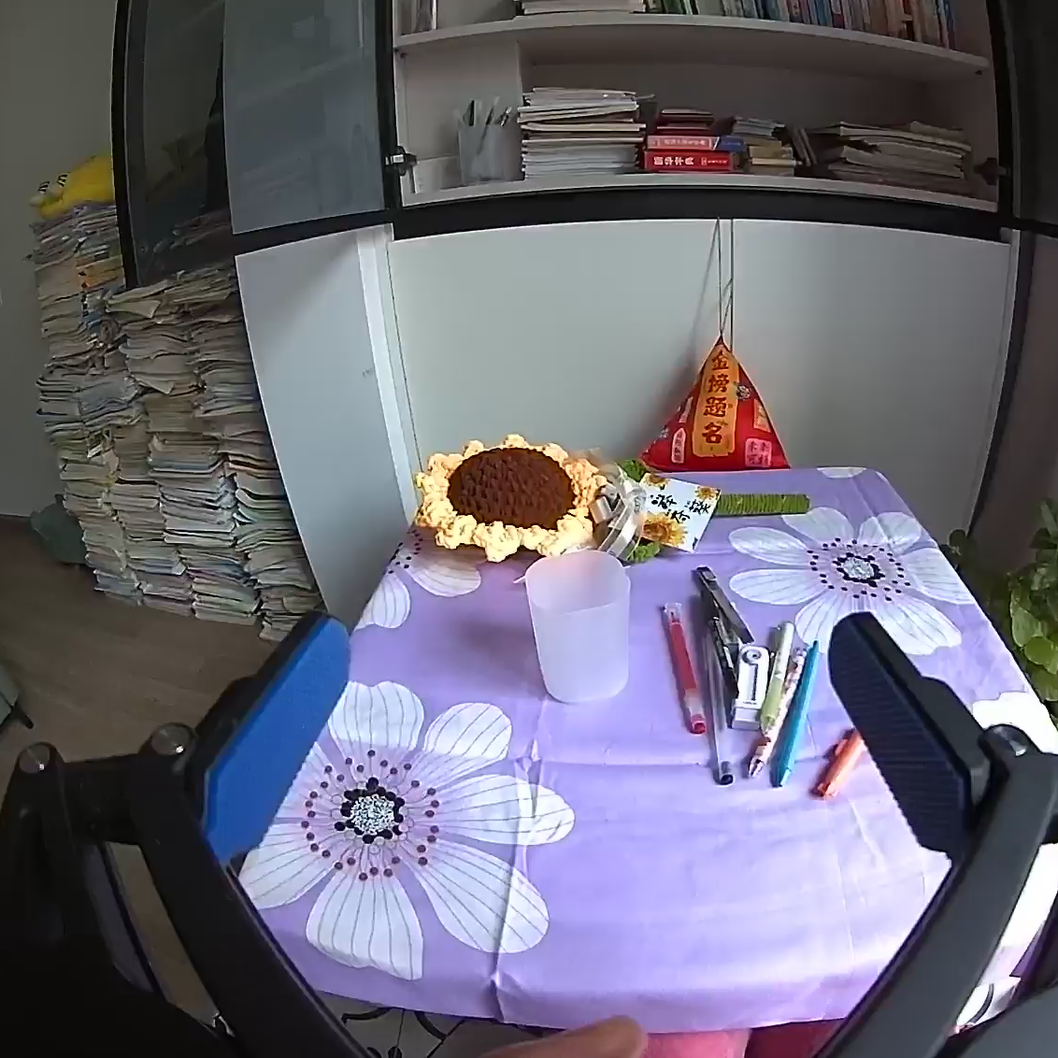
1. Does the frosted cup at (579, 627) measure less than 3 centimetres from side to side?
No.
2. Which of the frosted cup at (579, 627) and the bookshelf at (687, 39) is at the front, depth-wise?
The frosted cup, I think.
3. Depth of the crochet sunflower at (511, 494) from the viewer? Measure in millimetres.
The camera is 565 millimetres from the crochet sunflower at (511, 494).
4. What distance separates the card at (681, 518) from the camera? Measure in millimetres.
Somewhere near 586 millimetres.
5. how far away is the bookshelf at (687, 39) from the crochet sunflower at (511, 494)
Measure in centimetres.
Approximately 79 centimetres.
